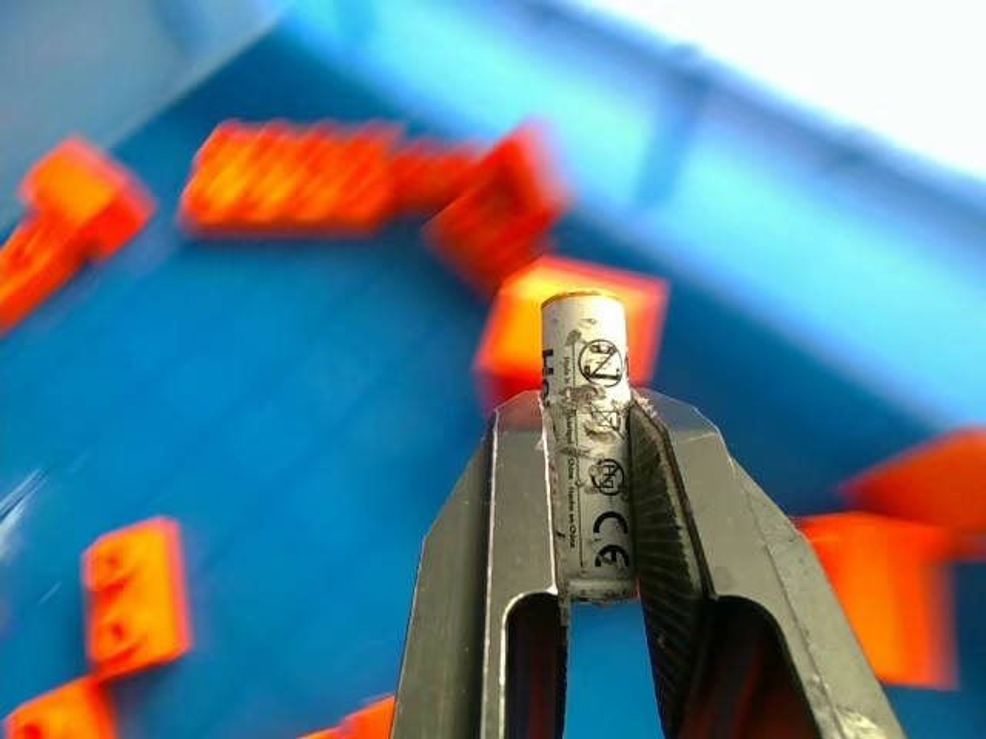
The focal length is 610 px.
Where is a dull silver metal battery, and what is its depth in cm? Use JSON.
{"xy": [586, 447], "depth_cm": 9.0}
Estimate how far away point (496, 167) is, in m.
0.174
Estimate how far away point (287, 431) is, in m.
0.158
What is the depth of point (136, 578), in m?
0.137
